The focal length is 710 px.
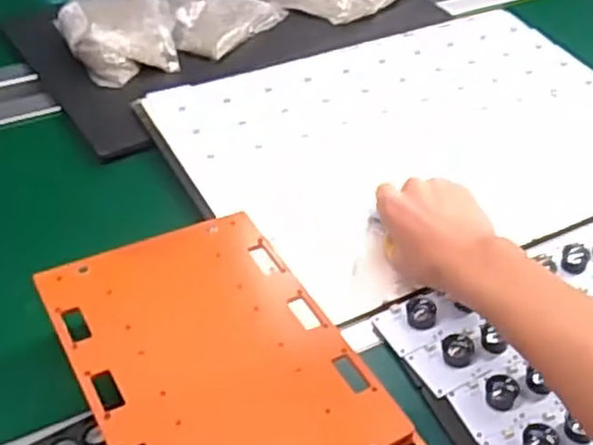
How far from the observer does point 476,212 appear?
509mm

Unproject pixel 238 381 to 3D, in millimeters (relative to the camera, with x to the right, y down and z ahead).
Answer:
(-35, 100, 440)

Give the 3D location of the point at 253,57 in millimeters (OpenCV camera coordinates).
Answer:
(-46, -185, 832)

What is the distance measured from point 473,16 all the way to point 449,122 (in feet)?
0.867

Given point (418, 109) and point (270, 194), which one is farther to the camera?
point (418, 109)

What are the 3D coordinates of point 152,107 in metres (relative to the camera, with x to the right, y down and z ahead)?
(-0.144, -0.115, 0.753)

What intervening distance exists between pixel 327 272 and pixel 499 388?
0.176 metres

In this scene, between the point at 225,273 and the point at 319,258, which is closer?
the point at 225,273

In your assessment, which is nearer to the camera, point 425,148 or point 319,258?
point 319,258

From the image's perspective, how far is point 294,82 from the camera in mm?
786

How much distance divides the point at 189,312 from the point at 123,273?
6.2cm

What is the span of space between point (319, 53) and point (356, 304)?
0.380 m

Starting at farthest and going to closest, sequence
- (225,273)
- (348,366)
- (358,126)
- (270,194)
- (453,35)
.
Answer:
(453,35) > (358,126) > (270,194) > (225,273) > (348,366)

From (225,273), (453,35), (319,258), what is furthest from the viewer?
(453,35)

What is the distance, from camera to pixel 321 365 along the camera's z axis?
0.447 meters

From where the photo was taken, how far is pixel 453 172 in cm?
65.4

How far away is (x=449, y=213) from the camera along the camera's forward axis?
0.509 m

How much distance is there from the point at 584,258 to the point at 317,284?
21.8 centimetres

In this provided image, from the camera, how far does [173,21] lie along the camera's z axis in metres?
0.862

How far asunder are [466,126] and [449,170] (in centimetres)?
7.3

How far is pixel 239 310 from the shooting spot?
0.482 m

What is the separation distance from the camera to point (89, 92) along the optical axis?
803 millimetres

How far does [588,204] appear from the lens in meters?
0.623
